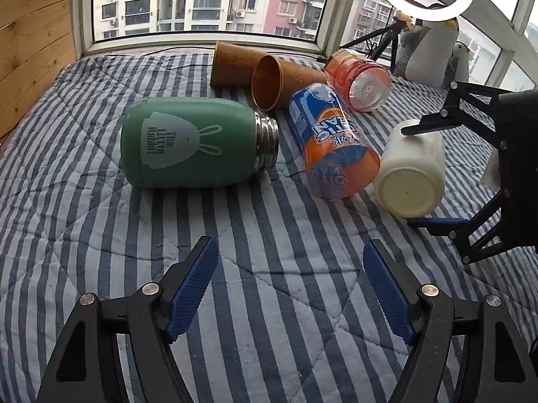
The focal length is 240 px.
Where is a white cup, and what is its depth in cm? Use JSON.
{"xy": [408, 184], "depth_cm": 19.8}
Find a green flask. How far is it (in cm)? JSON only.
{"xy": [176, 143], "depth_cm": 15.5}
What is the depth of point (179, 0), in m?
0.450
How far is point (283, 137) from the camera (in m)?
0.279
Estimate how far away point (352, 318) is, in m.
0.147
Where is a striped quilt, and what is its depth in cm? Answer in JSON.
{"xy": [288, 334], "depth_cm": 13.2}
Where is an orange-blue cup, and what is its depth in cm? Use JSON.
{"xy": [343, 164], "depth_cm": 19.8}
